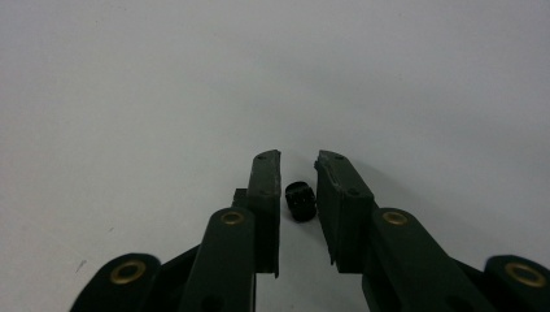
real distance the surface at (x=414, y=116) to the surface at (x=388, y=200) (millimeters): 40
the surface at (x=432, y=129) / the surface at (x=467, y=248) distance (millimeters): 49
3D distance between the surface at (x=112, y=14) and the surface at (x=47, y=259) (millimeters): 133
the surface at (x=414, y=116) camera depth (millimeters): 123
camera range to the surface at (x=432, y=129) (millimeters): 121
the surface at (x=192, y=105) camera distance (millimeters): 138
